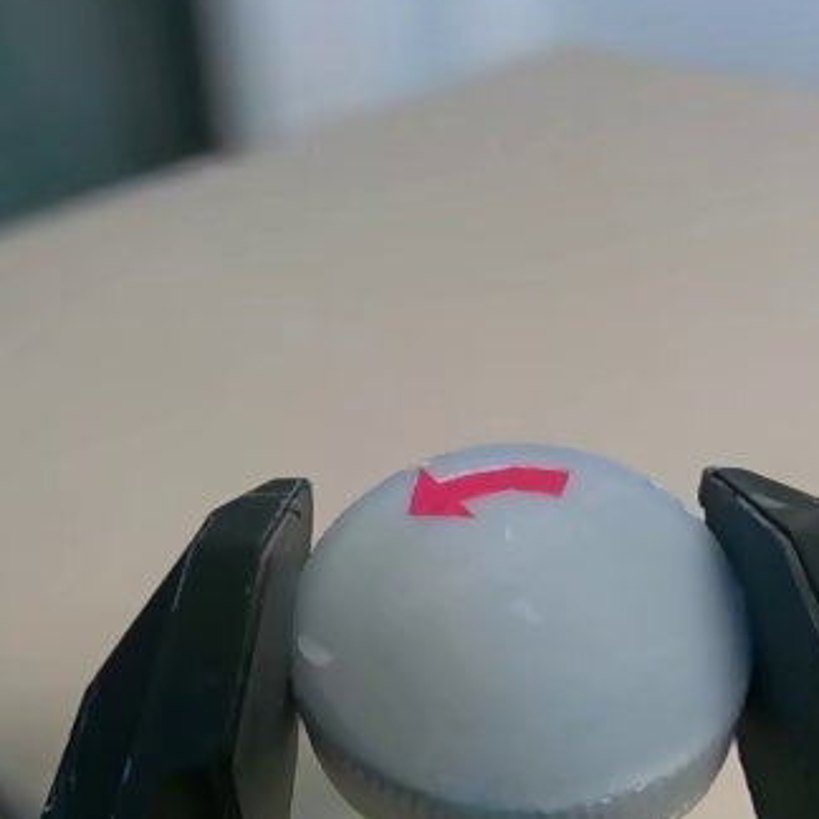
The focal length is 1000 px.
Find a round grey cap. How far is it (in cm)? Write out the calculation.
Pixel: (521, 648)
Edge pixels: (294, 657), (749, 657)
Span in pixels = 749 - 294 = 455 px
Actual span ≈ 4.9 cm
Depth = focal length × actual span / span in pixels = 1000 × 4.9 / 455 = 10.8 cm
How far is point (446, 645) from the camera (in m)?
0.10
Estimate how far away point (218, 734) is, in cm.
8.2
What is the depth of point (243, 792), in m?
0.08
